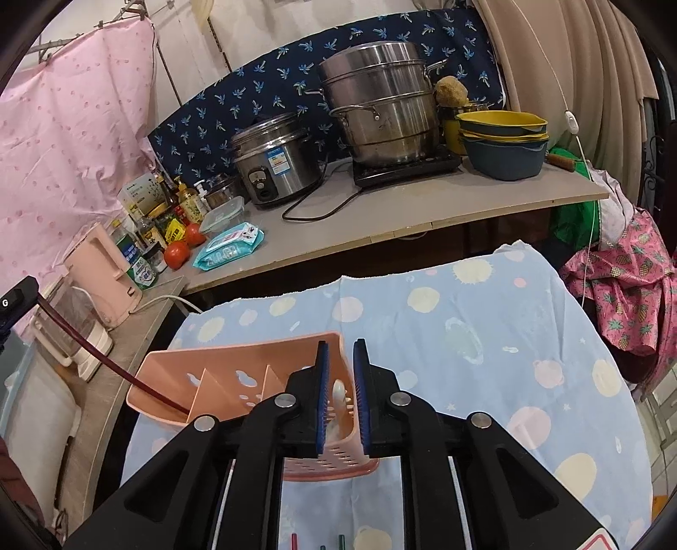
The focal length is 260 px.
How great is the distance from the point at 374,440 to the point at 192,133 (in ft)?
3.947

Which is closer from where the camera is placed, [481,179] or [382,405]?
[382,405]

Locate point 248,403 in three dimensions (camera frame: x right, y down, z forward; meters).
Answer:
(-0.086, 0.112, 0.217)

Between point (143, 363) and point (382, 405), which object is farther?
point (143, 363)

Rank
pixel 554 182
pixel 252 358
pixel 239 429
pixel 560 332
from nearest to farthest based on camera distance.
pixel 239 429, pixel 252 358, pixel 560 332, pixel 554 182

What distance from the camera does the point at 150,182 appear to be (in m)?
0.870

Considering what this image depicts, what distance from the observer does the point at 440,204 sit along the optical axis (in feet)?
1.582

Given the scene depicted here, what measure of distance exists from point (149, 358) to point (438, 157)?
695 mm

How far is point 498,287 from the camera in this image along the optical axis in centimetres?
31.8

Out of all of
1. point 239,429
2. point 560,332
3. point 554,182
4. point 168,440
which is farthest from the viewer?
point 554,182

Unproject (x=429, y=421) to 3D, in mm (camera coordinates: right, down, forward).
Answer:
(25, 39, 64)

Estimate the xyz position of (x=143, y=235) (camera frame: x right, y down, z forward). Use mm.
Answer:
(-710, -175, 740)

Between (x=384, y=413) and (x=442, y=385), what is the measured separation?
0.208 metres

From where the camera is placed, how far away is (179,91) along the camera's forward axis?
77.1cm

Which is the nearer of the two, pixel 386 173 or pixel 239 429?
pixel 239 429

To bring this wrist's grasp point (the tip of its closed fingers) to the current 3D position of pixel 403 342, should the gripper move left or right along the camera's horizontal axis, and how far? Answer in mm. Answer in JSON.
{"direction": "right", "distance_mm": 74}

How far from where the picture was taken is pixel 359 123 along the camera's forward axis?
53.6 cm

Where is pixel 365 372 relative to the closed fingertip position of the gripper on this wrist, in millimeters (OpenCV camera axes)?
(8, -4, -37)

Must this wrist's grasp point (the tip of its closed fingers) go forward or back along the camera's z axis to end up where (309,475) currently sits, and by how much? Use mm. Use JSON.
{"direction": "forward", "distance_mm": 71}

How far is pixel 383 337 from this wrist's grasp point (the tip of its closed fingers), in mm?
199

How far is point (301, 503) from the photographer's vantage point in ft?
0.608

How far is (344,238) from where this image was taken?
0.490 meters

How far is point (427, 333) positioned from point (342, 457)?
0.184m

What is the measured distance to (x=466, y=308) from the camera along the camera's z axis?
1.017ft

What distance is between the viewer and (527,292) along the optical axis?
29.3 cm

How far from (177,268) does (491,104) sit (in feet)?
3.783
